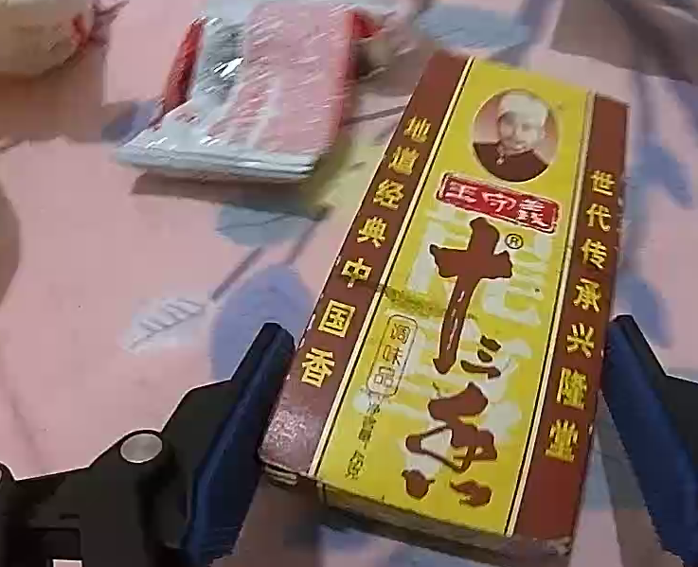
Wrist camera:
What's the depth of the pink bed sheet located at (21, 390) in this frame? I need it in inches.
Estimated at 5.2 inches.
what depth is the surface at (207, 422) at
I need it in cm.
Roughly 9.2 centimetres from the viewpoint.
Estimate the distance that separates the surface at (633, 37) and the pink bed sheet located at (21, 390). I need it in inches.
Around 9.6 inches.
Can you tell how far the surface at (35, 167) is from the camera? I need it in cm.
Roughly 16.4 centimetres.
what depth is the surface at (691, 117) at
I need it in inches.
Looks like 7.0 inches.
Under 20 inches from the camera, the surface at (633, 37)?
yep
